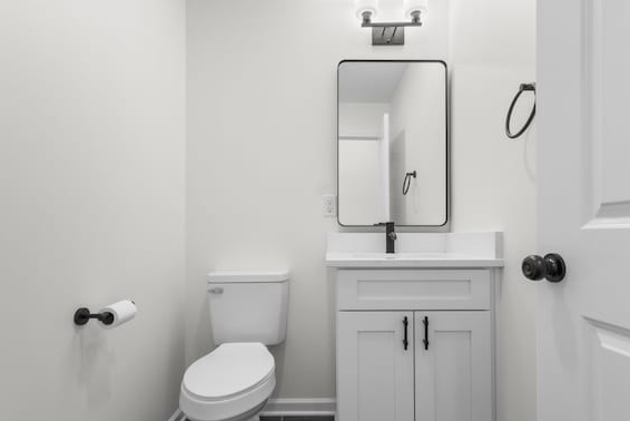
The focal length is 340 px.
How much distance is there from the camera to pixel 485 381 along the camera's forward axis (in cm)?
123

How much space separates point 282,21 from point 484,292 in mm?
1687

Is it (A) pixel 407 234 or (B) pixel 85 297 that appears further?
(A) pixel 407 234

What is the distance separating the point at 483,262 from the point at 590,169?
0.76 m

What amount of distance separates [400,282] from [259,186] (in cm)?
93

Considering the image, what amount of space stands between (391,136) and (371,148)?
12 cm

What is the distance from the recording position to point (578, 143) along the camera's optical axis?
1.87ft

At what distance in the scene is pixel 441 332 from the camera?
4.13 feet

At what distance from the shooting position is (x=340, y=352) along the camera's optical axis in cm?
128

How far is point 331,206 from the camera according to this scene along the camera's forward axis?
1.83 meters

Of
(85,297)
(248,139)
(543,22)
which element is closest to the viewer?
(543,22)

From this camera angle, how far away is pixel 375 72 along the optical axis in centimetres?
183

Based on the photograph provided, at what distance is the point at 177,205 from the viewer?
1786 millimetres

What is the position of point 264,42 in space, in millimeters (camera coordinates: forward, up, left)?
(1881, 906, 270)

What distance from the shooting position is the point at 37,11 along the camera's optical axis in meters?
0.97

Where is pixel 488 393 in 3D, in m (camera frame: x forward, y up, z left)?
(1.22, -0.69, -0.65)

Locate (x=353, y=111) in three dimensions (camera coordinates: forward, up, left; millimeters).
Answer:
(1829, 527, -210)

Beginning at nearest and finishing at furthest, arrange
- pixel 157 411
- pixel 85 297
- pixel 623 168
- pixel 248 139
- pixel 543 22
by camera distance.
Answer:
pixel 623 168 → pixel 543 22 → pixel 85 297 → pixel 157 411 → pixel 248 139

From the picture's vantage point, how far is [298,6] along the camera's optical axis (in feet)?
6.15

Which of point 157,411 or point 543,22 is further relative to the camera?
point 157,411

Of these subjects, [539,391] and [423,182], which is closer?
[539,391]

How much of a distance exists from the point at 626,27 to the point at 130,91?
151 centimetres

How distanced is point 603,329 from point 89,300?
4.44 feet
